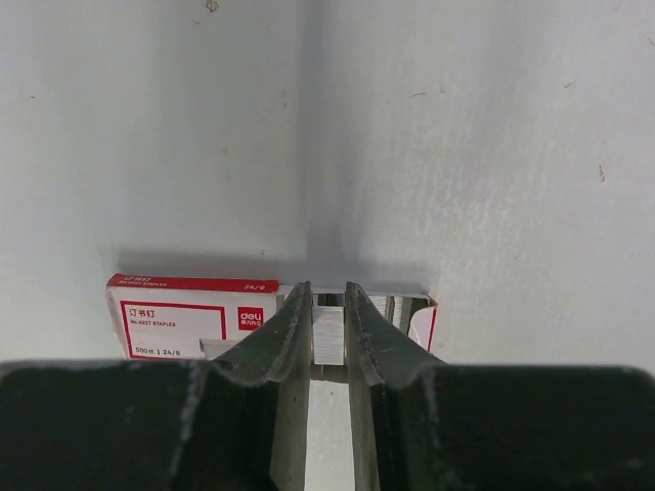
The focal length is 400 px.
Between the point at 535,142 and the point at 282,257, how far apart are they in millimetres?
101

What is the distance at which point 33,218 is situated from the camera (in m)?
0.16

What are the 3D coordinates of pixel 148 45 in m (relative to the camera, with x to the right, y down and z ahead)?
(-0.063, -0.069, 0.135)

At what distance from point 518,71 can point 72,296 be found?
194 millimetres

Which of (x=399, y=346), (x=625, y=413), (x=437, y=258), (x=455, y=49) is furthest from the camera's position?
(x=437, y=258)

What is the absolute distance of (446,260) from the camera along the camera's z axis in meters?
0.15

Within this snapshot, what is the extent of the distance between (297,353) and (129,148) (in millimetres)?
109

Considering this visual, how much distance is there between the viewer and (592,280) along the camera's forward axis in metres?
0.15

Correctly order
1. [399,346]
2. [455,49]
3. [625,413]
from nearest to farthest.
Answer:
[625,413] < [399,346] < [455,49]

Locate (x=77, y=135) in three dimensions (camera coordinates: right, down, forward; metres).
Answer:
(-0.095, -0.042, 0.147)

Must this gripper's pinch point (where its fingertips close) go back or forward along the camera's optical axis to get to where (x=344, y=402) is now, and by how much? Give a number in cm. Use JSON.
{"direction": "forward", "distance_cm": 3.0}

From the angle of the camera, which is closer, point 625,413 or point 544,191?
point 625,413

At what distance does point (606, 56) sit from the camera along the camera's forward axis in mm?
127

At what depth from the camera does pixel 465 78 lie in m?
0.13

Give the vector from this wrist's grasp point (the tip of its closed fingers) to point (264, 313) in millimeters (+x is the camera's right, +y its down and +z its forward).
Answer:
(-25, 8, 5)

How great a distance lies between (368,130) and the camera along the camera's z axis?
0.459 feet

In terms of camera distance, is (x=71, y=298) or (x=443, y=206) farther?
(x=71, y=298)

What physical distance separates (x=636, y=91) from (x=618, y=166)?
0.02 meters

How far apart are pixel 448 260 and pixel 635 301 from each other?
0.08m

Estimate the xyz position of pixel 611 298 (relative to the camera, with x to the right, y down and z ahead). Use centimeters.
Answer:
(11.0, 2.0, 15.6)

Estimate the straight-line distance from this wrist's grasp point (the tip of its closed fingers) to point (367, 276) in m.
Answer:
0.02

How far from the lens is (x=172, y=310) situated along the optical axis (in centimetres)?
15.6

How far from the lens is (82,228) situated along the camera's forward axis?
0.524ft

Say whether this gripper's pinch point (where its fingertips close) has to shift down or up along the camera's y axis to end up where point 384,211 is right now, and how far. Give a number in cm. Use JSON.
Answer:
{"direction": "up", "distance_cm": 3.1}

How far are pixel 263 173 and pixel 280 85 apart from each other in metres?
0.03

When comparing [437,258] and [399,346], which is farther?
[437,258]

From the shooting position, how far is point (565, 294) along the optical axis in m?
0.16
